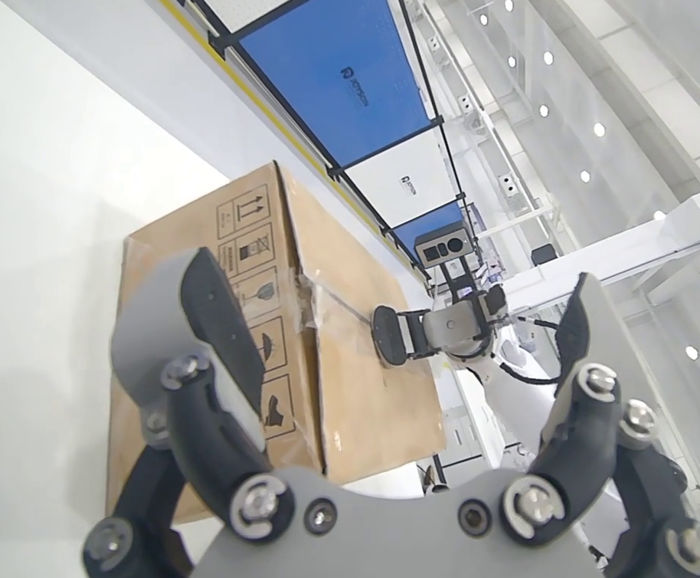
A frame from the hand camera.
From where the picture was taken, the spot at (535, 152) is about 6.2 metres away.
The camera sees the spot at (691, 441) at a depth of 4.8 metres.
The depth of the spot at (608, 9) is 4.2 metres.
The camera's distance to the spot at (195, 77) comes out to 1.8 metres.
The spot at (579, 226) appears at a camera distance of 5.9 metres.
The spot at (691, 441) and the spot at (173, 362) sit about 7.3 metres from each other.
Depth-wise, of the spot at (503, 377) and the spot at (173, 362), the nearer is the spot at (173, 362).
